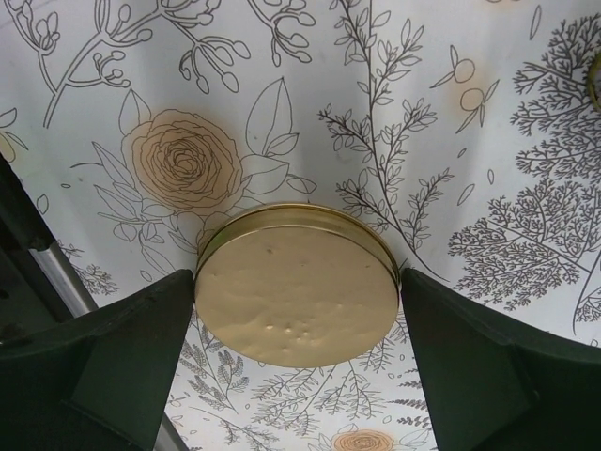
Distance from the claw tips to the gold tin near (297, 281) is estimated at 10mm.
